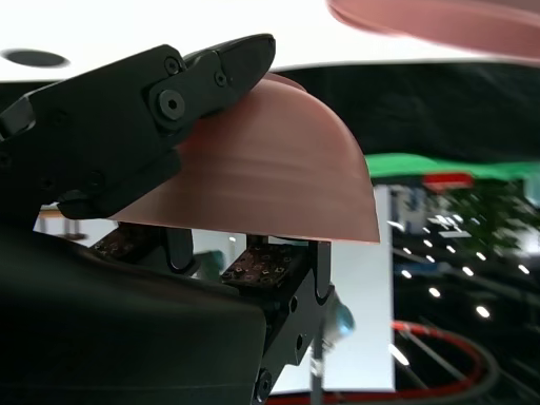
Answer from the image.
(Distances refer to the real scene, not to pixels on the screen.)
The straight-line distance between the point at (188, 222) and the point at (421, 115) is 748 millimetres.
The z-distance from the camera to the point at (406, 357) is 4858 millimetres.
Measured point to point, the point at (96, 40) and the point at (355, 98) are 509 millimetres apart.
The point at (96, 40) sits 384 millimetres from the camera.
Between the point at (188, 222) and the point at (355, 98), the nearer to the camera turns out to be the point at (188, 222).
